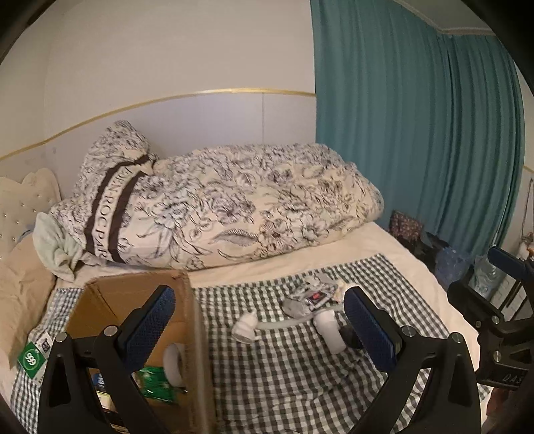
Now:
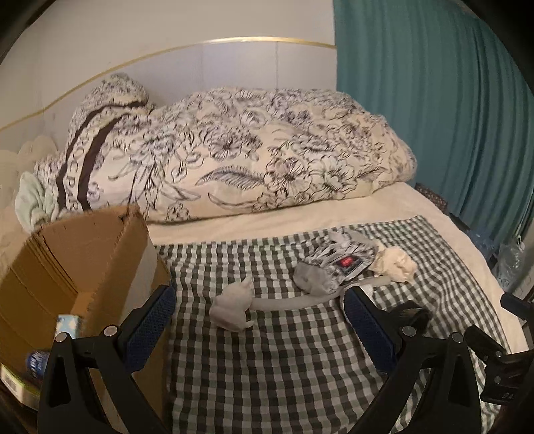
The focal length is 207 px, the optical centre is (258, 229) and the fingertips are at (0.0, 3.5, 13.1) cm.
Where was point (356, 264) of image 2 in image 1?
[322, 297]
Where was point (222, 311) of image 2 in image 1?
[241, 330]
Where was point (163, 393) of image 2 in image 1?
[209, 385]
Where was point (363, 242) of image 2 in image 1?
[328, 282]
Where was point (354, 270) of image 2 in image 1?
[321, 301]
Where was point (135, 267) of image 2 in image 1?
[193, 314]
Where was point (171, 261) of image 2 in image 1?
[197, 300]
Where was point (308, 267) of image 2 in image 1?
[291, 301]
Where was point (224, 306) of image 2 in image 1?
[241, 328]
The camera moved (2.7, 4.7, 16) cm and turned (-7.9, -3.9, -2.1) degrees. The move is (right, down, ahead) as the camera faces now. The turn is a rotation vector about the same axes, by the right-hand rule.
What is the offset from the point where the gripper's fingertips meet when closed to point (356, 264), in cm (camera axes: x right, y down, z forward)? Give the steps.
Match in image 1: (322, 297)
Lens distortion: too large to triangulate
Depth: about 24.9 cm
Right of the camera: about 13.0 cm
Down from the camera: about 4.6 cm
Offset = (right, down, depth) - fingertips = (13.0, 4.6, 24.9) - (0.0, 3.5, 13.1) = (13.0, 1.1, 11.8) cm
Would the fingertips close on that exact spot? no
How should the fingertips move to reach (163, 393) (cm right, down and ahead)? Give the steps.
Match in image 1: (209, 385)
Lens distortion: too large to triangulate
Depth: about 15.4 cm
Right of the camera: about -10.5 cm
Down from the camera: about 18.1 cm
Offset = (right, down, depth) - fingertips = (-10.5, 18.1, 15.4) - (0.0, 3.5, 13.1) = (-10.5, 14.6, 2.3) cm
Would the fingertips close on that exact spot? no
